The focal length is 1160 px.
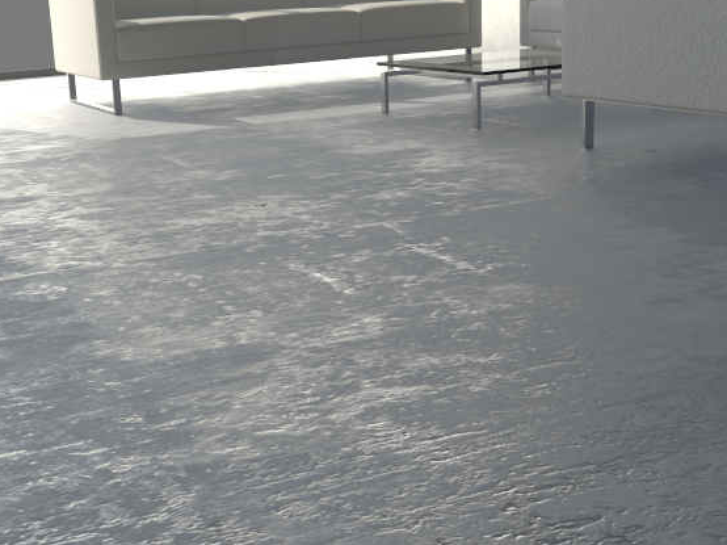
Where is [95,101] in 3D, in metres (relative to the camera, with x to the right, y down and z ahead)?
(-1.28, -0.82, 5.48)

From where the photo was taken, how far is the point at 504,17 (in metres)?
7.05

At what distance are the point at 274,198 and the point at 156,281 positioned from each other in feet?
2.61

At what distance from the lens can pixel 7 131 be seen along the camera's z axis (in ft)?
14.7

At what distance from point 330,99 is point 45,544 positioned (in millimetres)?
4101

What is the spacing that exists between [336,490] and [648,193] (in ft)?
5.66

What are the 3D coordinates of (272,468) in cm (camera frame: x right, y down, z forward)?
(-10, 22, 131)

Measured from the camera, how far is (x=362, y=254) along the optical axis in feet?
7.53

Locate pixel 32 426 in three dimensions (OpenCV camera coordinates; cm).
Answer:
(-42, 20, 145)

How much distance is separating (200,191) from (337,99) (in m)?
2.14

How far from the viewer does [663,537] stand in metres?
1.14

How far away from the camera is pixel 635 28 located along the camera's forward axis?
10.2 feet

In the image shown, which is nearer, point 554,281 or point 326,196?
point 554,281

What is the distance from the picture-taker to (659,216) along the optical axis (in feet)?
8.32

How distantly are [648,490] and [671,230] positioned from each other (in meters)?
1.24

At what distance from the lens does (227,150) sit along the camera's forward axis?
12.3 ft

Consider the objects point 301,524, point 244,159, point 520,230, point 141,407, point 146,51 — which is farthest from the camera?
point 146,51

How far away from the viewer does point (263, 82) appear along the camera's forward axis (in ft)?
19.9

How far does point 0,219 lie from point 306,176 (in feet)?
2.79

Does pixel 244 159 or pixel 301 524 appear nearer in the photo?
pixel 301 524

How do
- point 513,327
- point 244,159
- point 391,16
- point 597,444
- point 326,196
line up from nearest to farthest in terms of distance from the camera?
point 597,444 → point 513,327 → point 326,196 → point 244,159 → point 391,16

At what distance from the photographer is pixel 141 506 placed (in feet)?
4.01

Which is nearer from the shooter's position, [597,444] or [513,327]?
[597,444]
